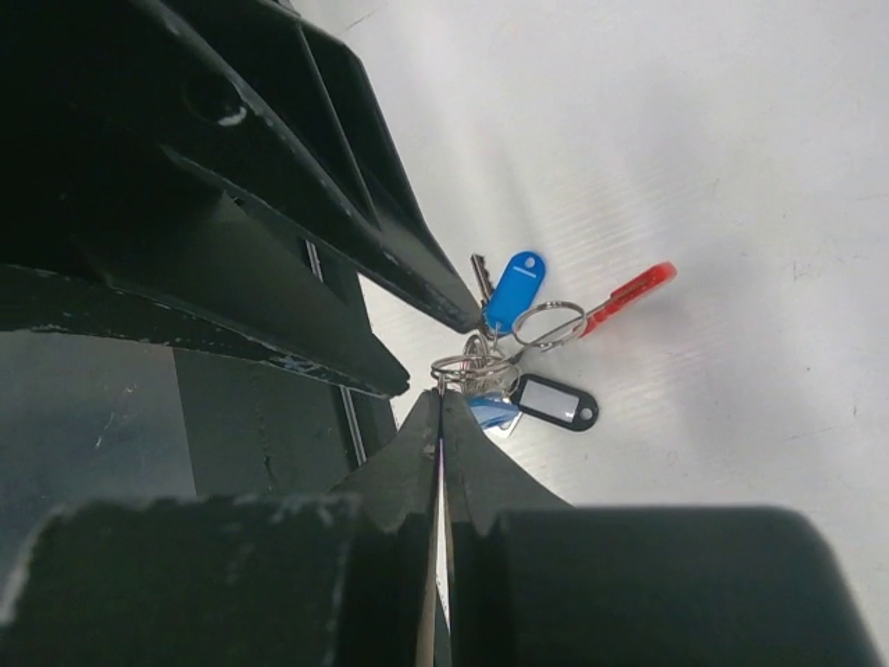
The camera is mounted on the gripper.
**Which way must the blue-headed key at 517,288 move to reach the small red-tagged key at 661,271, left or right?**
right

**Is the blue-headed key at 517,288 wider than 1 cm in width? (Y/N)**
Y

